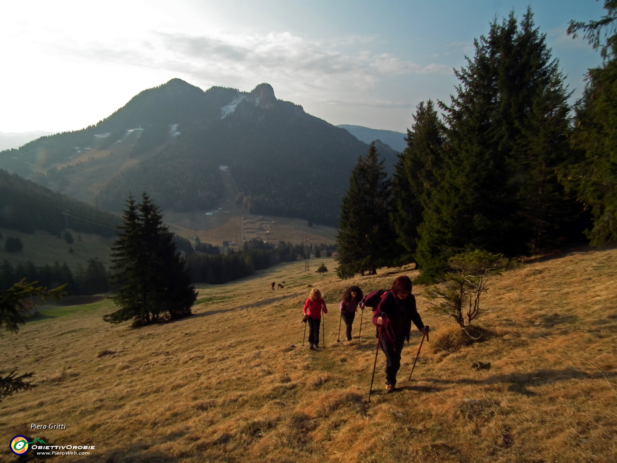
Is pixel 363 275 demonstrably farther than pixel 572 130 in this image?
Yes

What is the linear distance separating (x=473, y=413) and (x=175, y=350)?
15.3 meters

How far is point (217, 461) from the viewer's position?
205 inches

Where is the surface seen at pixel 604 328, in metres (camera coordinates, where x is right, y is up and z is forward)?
(6.09, -1.99, 6.88)

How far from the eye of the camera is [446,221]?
17.0m

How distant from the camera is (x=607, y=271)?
11.1 meters

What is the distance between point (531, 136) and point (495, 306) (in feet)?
37.6

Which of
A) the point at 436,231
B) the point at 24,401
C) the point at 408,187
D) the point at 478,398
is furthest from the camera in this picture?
the point at 408,187

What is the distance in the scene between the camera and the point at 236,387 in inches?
346

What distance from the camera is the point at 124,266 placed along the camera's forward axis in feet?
96.3

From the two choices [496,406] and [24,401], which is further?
[24,401]

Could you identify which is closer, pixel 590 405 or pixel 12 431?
pixel 590 405

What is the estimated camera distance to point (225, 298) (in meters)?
45.0

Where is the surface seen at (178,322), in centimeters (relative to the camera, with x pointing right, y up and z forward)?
(-1061, -743, 2736)

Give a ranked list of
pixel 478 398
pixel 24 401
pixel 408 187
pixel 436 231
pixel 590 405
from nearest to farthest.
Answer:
pixel 590 405
pixel 478 398
pixel 24 401
pixel 436 231
pixel 408 187

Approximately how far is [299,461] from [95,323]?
3997 centimetres

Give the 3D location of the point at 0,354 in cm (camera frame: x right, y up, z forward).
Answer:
(-2405, -956, 2612)

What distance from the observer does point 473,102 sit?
76.4 feet

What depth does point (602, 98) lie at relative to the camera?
9758mm

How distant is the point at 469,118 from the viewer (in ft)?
67.6

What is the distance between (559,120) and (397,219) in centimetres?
1358

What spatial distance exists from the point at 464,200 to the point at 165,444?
15.9m

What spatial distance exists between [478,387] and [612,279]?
7603mm
